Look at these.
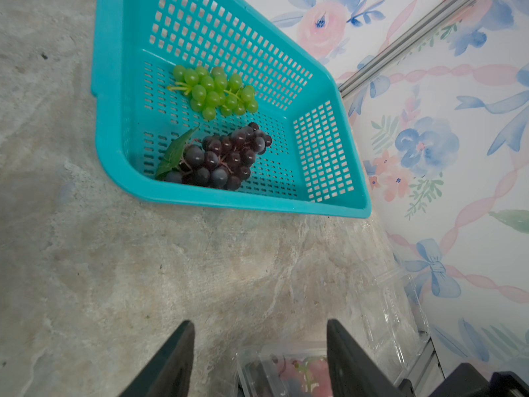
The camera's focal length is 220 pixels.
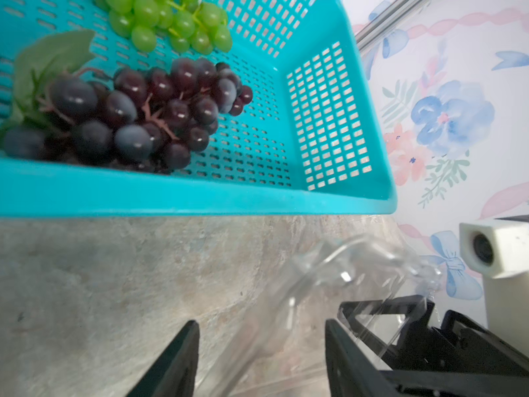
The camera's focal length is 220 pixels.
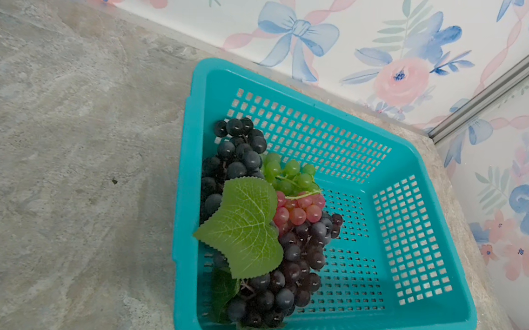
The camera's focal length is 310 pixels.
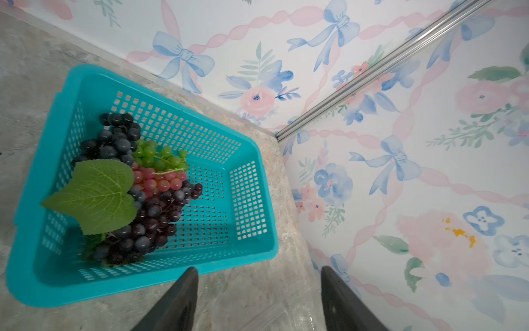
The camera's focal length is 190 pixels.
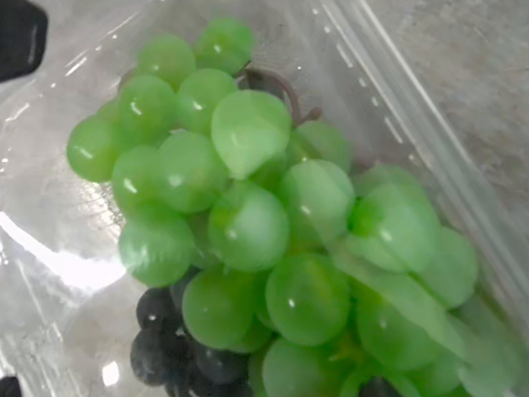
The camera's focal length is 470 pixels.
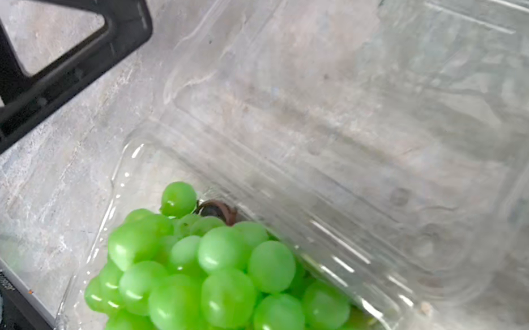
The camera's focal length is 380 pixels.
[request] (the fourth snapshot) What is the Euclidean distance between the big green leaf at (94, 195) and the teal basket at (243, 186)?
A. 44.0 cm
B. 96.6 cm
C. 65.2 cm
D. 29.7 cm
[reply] D
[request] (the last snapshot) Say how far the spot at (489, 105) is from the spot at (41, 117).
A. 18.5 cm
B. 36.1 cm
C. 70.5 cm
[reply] A
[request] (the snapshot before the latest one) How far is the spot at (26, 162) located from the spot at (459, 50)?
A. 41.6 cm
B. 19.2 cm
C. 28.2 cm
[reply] B
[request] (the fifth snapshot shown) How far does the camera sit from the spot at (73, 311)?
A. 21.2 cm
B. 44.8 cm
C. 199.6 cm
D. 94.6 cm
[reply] A
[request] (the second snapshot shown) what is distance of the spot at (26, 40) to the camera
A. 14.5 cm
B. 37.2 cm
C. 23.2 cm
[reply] A
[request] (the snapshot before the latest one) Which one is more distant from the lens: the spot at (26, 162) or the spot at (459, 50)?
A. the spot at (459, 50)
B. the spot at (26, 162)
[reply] B
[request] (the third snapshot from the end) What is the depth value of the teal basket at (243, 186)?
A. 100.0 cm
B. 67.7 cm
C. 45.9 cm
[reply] C
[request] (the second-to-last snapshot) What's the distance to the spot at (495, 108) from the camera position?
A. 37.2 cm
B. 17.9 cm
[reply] B
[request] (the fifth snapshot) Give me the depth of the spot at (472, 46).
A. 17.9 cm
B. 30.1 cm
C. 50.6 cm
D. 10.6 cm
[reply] A
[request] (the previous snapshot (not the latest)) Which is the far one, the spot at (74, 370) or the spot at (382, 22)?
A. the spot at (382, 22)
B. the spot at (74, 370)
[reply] B
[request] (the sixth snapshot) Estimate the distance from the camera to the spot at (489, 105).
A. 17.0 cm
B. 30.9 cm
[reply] A
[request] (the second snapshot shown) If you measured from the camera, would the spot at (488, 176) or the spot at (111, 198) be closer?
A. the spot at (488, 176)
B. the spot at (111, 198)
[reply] B
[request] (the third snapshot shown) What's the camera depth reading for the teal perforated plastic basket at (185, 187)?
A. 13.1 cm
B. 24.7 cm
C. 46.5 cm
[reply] B
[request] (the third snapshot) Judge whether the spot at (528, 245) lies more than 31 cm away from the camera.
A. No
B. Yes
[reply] B
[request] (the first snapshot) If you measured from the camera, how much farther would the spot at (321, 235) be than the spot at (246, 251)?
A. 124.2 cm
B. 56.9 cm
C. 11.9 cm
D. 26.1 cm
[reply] C
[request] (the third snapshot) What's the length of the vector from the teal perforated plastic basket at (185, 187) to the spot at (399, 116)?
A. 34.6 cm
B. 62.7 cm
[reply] B
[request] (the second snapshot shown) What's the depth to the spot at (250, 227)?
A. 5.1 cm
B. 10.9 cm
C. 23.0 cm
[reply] C
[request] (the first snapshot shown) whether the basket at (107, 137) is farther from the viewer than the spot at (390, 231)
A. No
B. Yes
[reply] A
